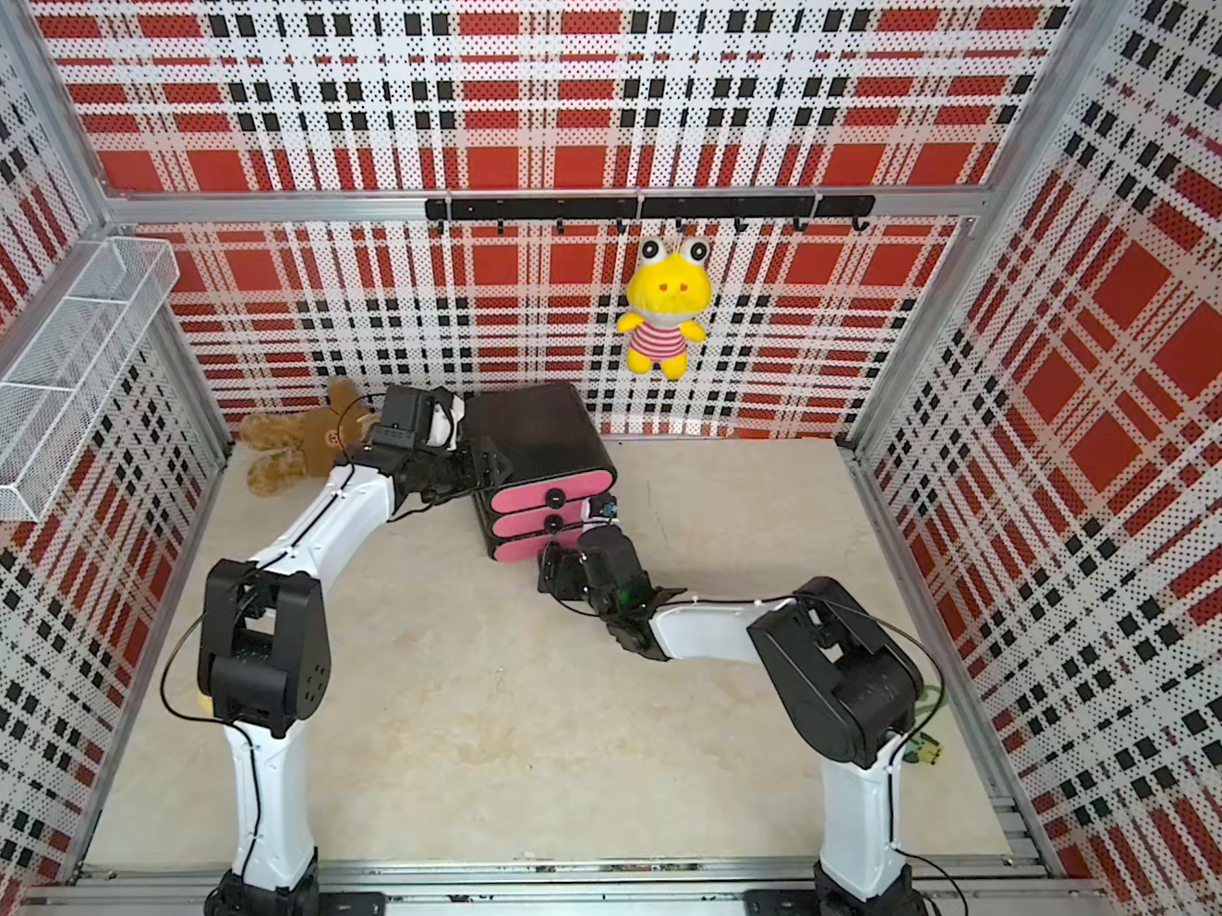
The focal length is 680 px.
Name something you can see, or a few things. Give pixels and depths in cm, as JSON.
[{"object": "brown teddy bear", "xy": [291, 448], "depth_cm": 114.8}, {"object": "yellow frog plush toy", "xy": [667, 286], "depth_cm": 93.7}, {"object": "white wire mesh basket", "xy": [69, 362], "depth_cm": 80.3}]
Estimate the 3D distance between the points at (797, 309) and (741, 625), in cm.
68.9
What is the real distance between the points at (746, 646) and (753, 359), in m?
0.705
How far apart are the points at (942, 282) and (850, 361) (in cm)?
18.3
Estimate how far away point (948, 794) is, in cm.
85.0
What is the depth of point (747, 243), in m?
0.993
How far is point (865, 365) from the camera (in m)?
1.155
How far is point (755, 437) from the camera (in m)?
1.279
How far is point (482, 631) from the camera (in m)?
1.000
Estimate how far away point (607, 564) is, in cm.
78.5
